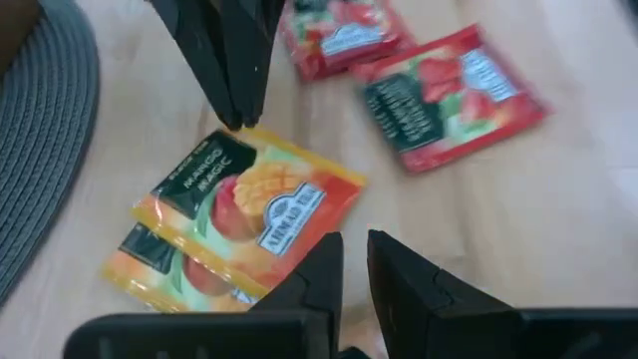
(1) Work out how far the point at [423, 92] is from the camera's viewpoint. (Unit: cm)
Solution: It's roughly 15.5 centimetres from the lens.
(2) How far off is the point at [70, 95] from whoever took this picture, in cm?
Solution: Maybe 17.1 centimetres.
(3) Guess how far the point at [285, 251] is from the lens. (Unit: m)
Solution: Its depth is about 0.125 metres.
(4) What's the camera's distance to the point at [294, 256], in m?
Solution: Estimated at 0.124 metres.
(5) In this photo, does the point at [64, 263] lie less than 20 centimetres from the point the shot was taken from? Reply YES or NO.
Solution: YES.
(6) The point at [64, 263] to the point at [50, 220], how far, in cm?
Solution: Estimated: 2.3 centimetres.
